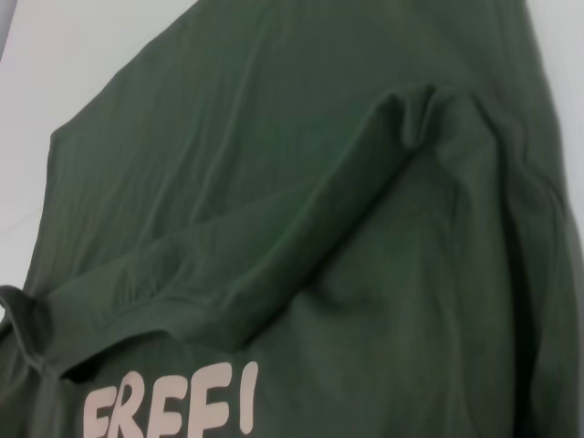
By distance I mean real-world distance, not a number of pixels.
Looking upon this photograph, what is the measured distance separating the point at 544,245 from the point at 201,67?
1.079 ft

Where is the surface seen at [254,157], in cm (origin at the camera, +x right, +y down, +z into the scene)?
(-2.8, -4.0, 35.5)

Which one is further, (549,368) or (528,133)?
(528,133)

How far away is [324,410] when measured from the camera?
0.797ft

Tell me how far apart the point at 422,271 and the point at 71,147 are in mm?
485

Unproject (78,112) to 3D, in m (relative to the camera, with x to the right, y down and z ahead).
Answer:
(-0.248, -0.121, 0.630)

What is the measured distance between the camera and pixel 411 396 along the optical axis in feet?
0.70

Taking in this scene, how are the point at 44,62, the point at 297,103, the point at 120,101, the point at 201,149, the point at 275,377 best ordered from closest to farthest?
the point at 275,377 → the point at 297,103 → the point at 201,149 → the point at 120,101 → the point at 44,62

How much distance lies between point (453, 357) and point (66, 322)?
35.8 centimetres

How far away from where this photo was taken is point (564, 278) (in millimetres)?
194

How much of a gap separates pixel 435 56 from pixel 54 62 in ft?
2.12

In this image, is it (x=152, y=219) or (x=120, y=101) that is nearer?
(x=152, y=219)

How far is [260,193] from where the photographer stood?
337 millimetres

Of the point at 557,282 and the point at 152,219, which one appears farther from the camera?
the point at 152,219

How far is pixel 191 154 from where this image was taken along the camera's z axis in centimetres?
41.4

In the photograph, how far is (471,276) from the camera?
0.702 ft

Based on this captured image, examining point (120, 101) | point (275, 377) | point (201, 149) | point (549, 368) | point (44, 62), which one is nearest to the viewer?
point (549, 368)

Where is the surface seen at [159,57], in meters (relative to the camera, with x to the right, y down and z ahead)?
(-0.129, -0.152, 0.518)

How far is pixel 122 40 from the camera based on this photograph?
60.3cm

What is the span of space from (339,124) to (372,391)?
14.6 centimetres

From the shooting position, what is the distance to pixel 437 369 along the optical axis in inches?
8.30

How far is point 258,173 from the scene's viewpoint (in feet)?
1.13

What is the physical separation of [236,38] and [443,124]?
9.24 inches
